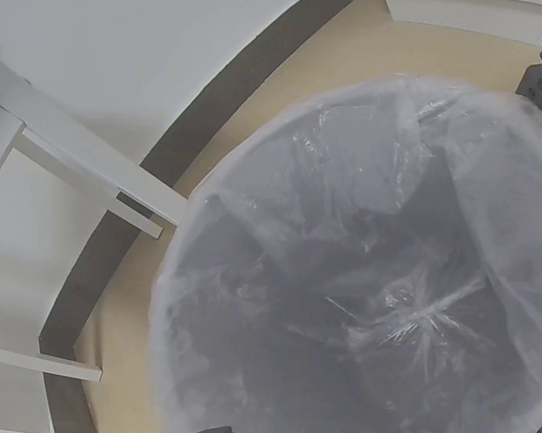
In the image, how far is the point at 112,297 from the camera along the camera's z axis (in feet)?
2.492

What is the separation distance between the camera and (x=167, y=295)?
8.16 inches

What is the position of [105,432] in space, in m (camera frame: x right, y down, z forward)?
(-0.368, 0.405, 0.578)

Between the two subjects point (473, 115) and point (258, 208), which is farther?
point (258, 208)

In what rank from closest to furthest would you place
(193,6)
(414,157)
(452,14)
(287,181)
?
(414,157) → (287,181) → (452,14) → (193,6)

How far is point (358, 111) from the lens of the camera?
0.191 m

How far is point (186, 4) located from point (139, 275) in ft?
1.856

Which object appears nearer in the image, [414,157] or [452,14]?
[414,157]

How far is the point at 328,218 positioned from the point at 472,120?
0.411ft

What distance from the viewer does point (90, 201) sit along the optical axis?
2.356 ft

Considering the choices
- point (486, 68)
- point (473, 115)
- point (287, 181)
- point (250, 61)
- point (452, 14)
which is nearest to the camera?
point (473, 115)

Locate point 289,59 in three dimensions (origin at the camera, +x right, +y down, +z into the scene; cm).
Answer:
(2.9, -39.3, 81.1)

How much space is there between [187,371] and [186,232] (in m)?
0.088

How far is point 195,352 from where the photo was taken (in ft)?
0.632

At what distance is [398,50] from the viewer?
1.951 ft

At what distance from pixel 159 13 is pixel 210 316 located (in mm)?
663

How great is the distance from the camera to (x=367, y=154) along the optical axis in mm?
200

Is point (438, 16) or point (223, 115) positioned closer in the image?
point (438, 16)

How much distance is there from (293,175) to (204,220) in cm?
6.6

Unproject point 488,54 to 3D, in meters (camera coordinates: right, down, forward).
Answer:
(0.344, -0.299, 0.460)

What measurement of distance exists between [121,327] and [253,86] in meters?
0.615

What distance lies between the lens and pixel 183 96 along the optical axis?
74.5 cm

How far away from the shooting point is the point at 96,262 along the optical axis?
0.769 metres
